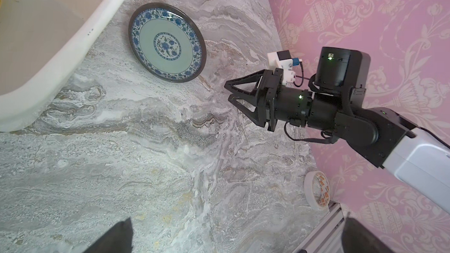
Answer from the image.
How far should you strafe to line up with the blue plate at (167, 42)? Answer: 13.0 centimeters left
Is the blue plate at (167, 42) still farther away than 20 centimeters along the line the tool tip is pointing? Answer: yep
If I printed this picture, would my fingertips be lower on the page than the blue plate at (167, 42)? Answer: yep
